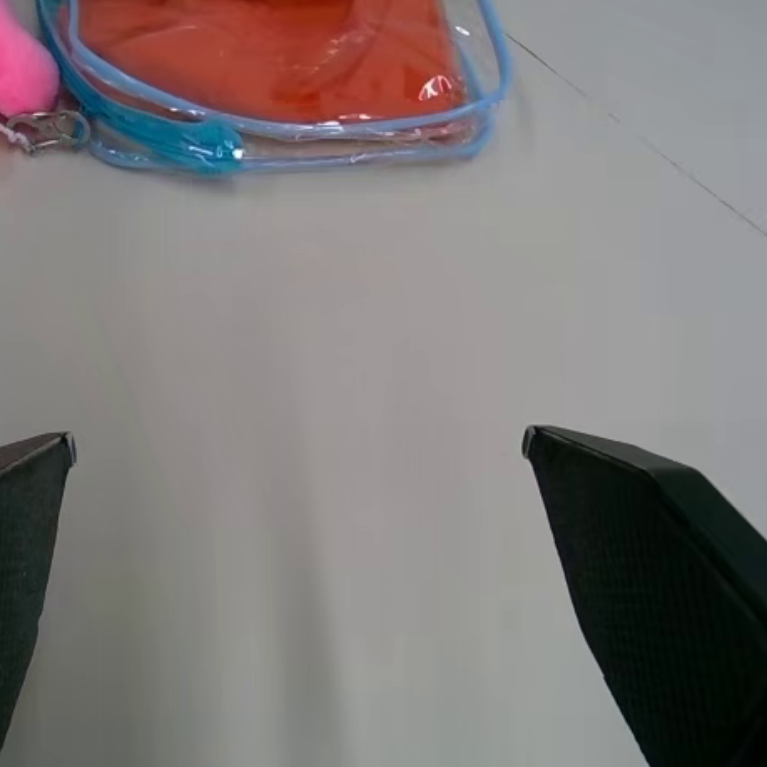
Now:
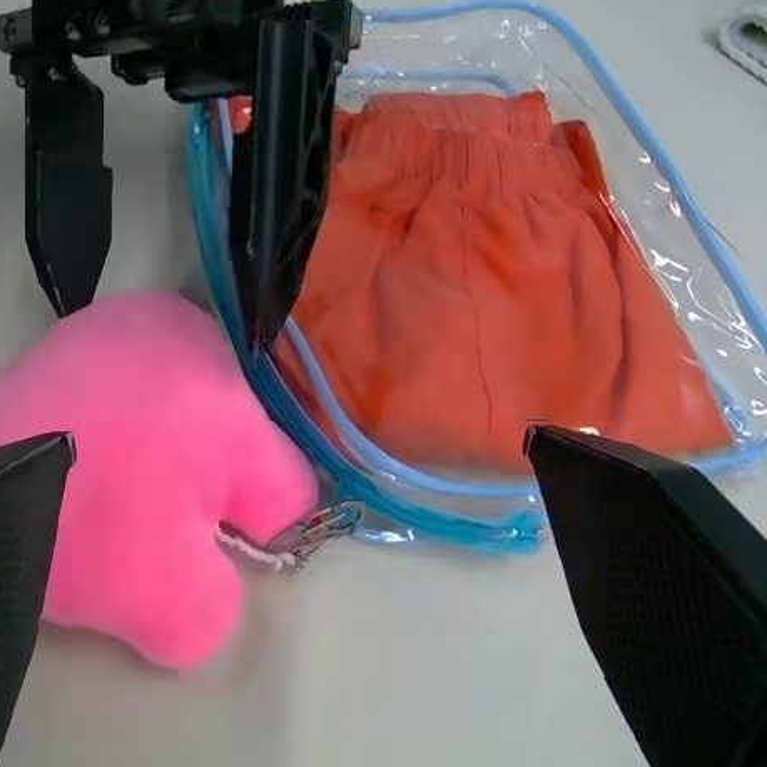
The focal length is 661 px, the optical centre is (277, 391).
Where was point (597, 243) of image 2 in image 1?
out of view
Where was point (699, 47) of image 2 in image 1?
out of view
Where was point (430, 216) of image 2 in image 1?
out of view
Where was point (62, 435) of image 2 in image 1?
on the gripper
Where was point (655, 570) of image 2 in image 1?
on the gripper
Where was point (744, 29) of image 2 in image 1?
out of view
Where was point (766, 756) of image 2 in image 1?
on the gripper
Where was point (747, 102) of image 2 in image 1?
out of view
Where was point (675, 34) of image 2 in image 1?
out of view
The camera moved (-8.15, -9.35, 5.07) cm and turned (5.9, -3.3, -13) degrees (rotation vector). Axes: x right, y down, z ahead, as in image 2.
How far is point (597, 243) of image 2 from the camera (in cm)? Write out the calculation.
In image 1: out of view, so can't triangulate
Depth ~ 26.4 cm
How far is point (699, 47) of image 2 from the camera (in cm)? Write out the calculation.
In image 1: out of view, so can't triangulate
Depth ~ 44.5 cm
